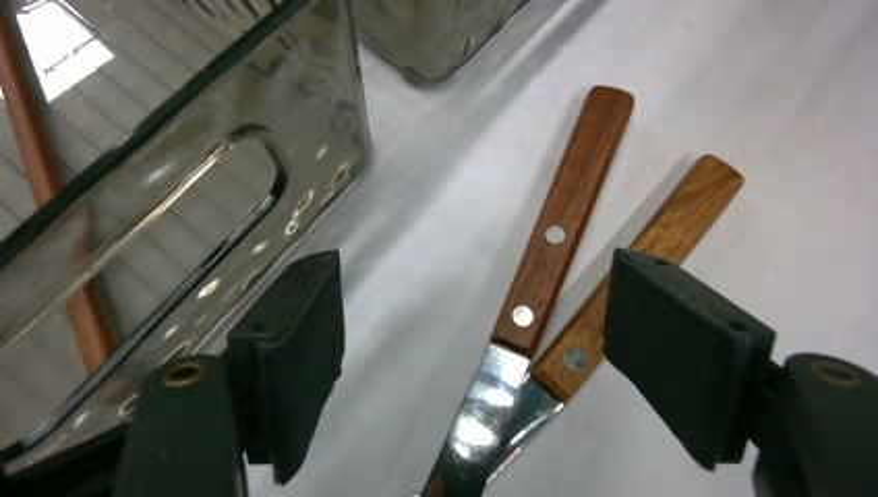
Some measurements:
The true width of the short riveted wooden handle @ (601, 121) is 1.3 cm.
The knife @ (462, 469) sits 11.9 cm from the camera.
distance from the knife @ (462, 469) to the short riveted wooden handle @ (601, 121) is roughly 11.6 cm
